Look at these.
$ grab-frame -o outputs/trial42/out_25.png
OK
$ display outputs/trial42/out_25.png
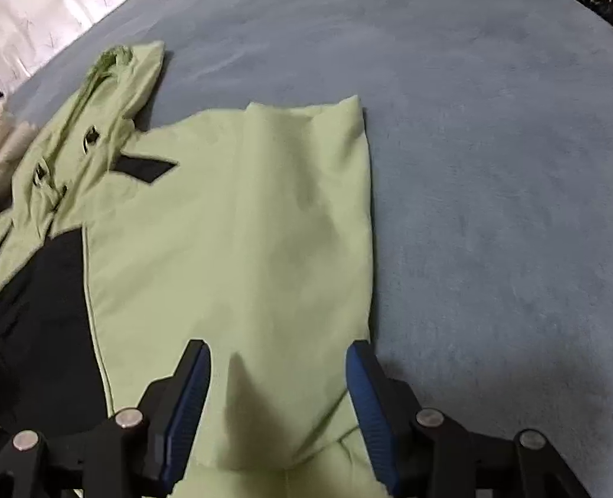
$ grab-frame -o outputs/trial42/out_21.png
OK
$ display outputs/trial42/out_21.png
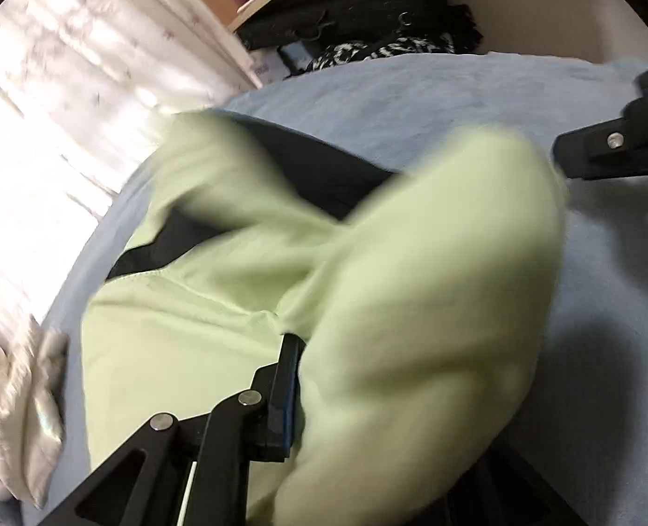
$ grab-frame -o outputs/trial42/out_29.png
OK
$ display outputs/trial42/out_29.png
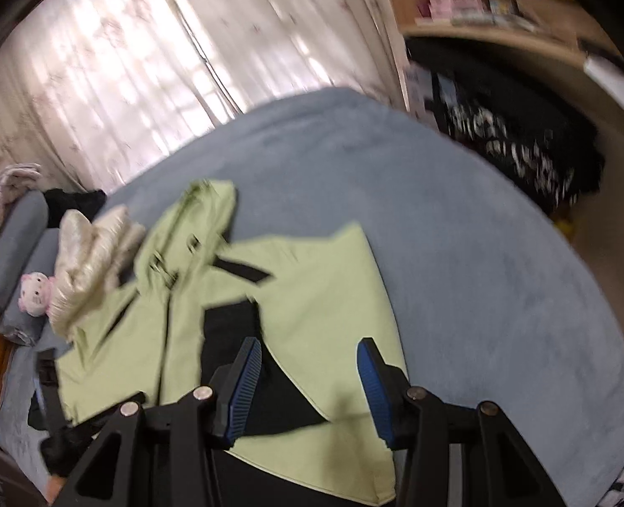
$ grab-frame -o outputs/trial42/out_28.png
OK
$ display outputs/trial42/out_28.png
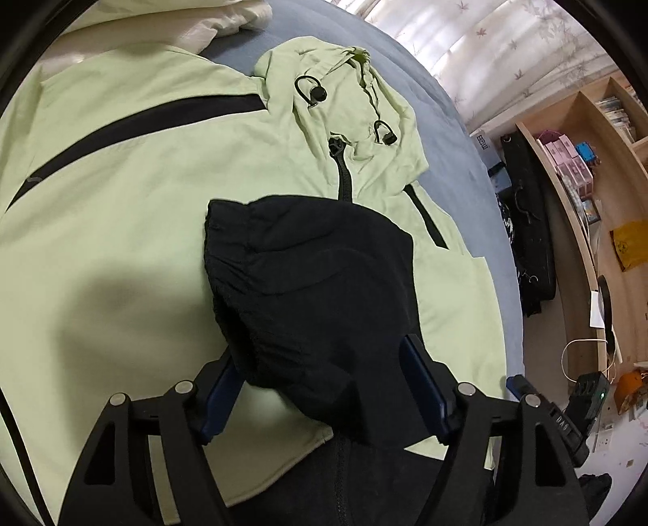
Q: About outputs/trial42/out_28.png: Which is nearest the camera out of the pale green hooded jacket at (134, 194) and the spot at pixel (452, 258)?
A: the pale green hooded jacket at (134, 194)
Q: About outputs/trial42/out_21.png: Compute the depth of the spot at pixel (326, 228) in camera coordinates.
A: 141 mm
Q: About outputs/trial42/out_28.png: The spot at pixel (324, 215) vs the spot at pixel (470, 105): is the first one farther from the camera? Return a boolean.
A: false
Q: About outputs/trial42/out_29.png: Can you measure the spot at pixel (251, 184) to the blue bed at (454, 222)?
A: 423 mm
